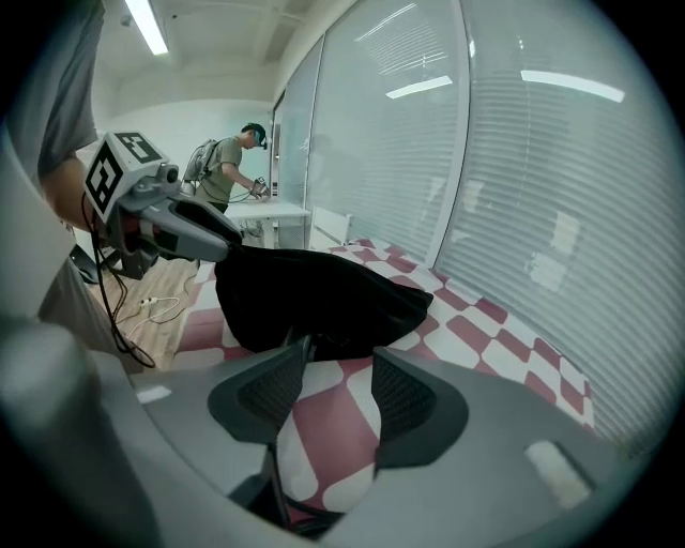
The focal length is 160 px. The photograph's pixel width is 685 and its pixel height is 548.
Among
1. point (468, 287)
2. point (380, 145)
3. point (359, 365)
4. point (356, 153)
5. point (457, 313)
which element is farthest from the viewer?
point (356, 153)

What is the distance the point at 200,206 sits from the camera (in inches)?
6.20

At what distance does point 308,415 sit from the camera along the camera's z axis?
12.6 centimetres

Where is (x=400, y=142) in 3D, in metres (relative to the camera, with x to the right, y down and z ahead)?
(0.215, -0.456, 0.476)

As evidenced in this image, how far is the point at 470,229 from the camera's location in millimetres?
365

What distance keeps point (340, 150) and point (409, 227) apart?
603 millimetres

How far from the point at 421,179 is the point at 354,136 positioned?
0.45 meters

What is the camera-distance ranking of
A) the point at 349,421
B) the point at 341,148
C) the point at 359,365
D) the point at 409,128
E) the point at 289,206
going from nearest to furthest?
1. the point at 349,421
2. the point at 359,365
3. the point at 409,128
4. the point at 341,148
5. the point at 289,206

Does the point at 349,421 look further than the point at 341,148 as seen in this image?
No

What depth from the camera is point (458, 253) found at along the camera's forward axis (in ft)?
1.33

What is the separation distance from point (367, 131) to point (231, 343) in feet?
2.81

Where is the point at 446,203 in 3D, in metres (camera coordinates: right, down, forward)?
(0.295, -0.184, 0.388)

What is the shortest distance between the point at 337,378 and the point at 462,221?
47.9cm

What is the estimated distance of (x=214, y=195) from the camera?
1.03m

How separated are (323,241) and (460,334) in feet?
2.33

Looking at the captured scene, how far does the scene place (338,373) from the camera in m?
0.17

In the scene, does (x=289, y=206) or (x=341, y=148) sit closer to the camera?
(x=341, y=148)

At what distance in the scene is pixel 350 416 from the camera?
129 mm

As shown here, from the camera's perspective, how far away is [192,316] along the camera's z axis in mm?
201

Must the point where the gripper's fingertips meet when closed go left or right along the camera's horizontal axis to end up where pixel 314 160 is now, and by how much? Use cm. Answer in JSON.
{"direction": "left", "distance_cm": 18.7}

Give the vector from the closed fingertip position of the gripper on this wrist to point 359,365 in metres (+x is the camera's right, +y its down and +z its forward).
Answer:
(0.030, 0.067, 0.079)

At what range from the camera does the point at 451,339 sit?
0.23 metres

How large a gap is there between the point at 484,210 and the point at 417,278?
0.26m

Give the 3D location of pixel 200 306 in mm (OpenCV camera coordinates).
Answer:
(-240, 63, 223)

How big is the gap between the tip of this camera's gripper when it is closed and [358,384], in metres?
0.10

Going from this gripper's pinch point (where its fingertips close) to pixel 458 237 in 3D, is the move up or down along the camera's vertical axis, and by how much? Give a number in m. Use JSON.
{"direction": "up", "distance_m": 0.146}

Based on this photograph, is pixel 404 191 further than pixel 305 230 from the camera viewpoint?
No
